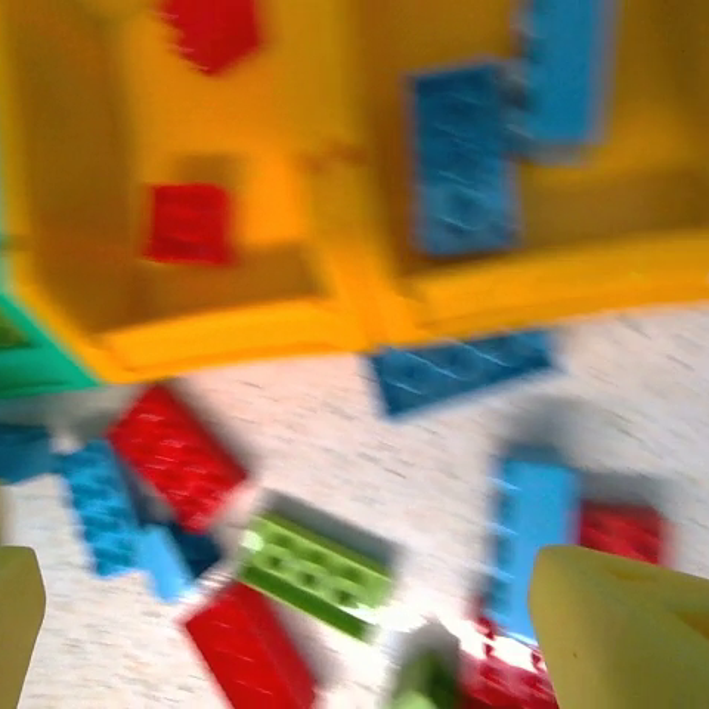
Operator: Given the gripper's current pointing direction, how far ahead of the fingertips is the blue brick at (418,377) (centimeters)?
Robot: 12.0 centimeters
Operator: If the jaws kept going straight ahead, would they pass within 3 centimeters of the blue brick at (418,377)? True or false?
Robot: false
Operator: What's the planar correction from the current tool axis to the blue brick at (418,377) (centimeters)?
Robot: 5.1 centimeters to the right, then 2.8 centimeters down
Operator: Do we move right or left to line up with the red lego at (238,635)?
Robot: left
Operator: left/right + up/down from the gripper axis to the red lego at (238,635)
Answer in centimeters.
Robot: 1.8 centimeters to the left, then 14.2 centimeters down
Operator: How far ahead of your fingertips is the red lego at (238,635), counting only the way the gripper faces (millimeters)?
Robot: 100 millimeters
